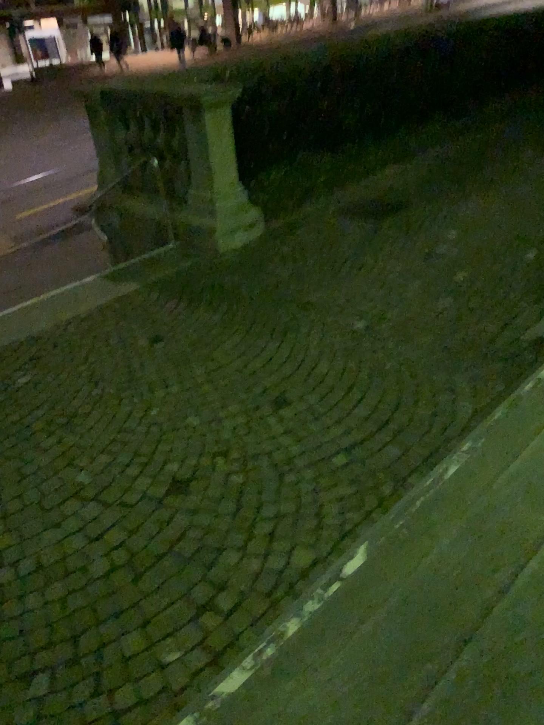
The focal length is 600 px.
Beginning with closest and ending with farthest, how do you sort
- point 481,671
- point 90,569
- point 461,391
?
point 481,671, point 90,569, point 461,391

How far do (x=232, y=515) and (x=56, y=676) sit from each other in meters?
0.97

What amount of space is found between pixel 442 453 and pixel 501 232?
2717 millimetres

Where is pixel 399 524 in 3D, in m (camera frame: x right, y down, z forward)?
(0.54, 0.71, 2.52)

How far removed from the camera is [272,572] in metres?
2.49

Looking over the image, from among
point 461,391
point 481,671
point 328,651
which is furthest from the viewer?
point 461,391

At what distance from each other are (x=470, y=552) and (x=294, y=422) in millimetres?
1396

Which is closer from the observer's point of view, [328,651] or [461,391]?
[328,651]

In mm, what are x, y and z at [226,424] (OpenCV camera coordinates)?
(-253, 403, 3438)

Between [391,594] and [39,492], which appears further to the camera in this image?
[39,492]

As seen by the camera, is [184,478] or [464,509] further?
[184,478]

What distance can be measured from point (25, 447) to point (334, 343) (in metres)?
2.07

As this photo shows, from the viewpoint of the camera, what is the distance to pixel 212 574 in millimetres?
2531

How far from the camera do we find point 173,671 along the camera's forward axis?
7.00 ft

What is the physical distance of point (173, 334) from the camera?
455 centimetres

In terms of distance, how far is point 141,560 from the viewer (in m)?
2.65

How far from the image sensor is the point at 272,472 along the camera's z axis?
9.94 feet

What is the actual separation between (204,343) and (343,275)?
49.7 inches

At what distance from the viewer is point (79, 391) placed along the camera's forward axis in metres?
3.98

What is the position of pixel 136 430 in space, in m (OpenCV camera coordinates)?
(-0.79, 0.44, 3.50)

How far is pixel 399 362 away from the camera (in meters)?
3.85

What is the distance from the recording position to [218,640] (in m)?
2.22

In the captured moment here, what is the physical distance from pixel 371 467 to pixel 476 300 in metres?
1.83
